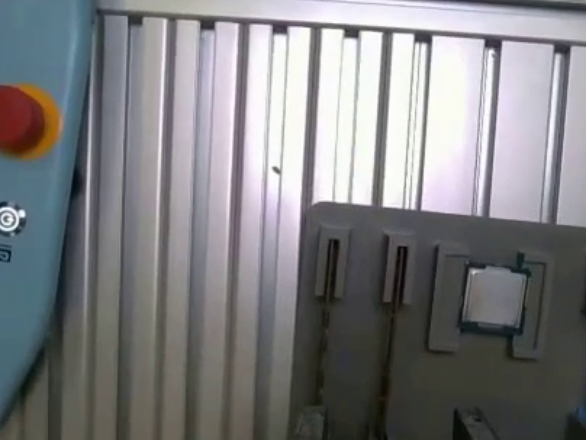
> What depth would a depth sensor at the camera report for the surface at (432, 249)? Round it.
31 cm
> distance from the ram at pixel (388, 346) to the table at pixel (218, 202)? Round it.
12 cm
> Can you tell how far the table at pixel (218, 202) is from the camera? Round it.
33 cm
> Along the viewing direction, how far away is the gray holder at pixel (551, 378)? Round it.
31 cm
